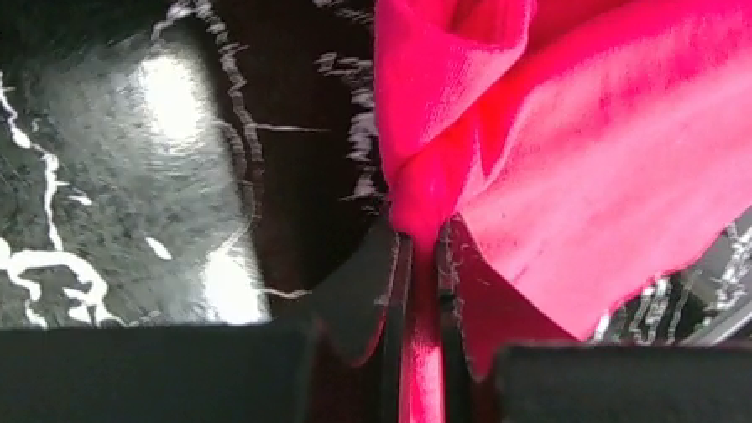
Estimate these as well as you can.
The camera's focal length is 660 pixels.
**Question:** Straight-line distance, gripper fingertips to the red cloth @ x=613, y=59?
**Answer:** 61 millimeters.

